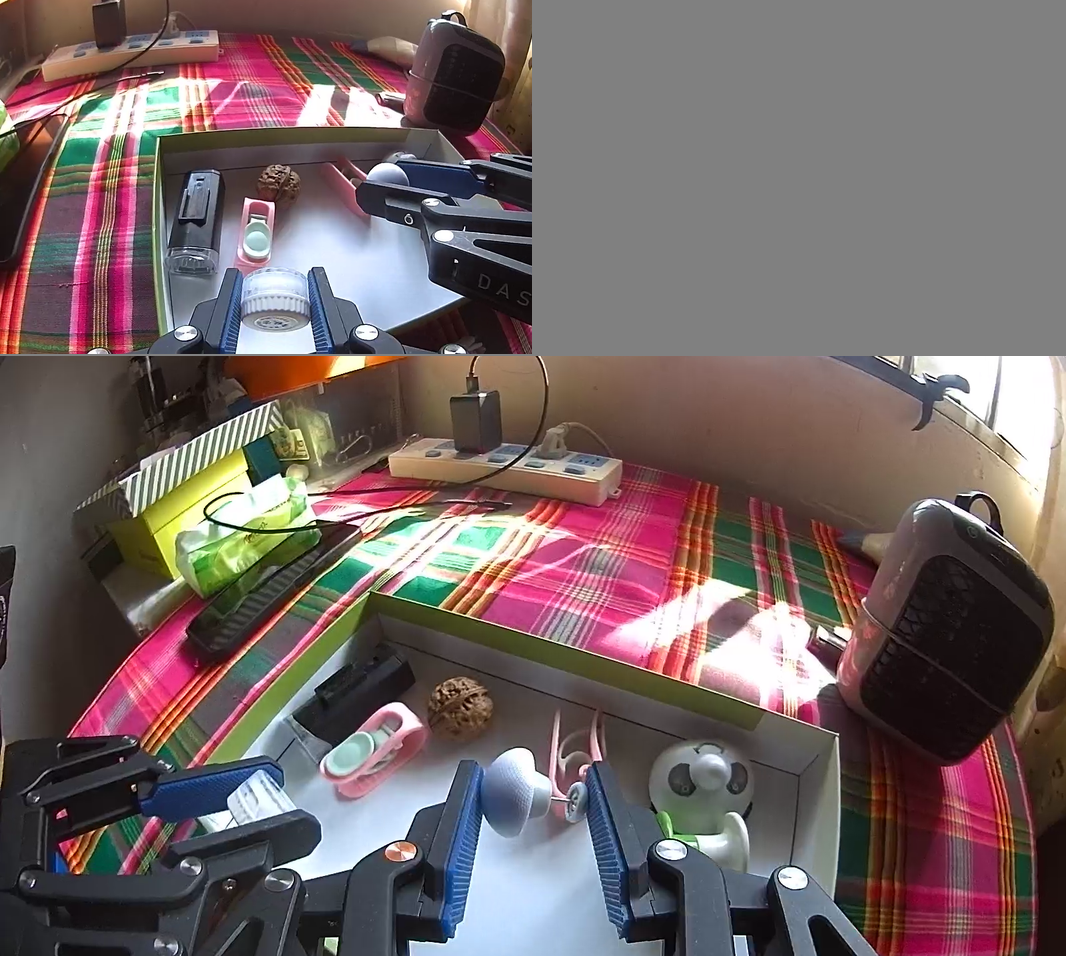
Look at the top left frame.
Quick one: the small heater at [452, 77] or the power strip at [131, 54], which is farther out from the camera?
The power strip
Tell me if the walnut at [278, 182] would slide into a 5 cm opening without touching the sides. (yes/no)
Yes
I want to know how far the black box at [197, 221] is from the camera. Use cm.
15 cm
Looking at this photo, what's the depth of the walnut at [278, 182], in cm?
18 cm
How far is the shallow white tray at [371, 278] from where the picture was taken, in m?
0.17 m
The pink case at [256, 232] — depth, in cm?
15 cm
